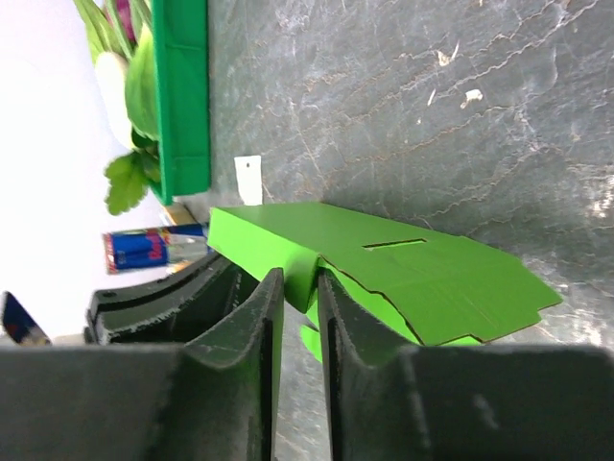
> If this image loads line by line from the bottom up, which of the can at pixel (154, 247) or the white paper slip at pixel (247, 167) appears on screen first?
the can
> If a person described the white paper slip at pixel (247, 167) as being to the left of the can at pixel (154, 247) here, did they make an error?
yes
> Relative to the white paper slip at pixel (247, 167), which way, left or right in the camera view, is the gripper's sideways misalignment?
right
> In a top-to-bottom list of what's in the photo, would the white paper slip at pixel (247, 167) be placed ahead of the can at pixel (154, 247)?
yes
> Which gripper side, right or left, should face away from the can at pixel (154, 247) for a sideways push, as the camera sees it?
right
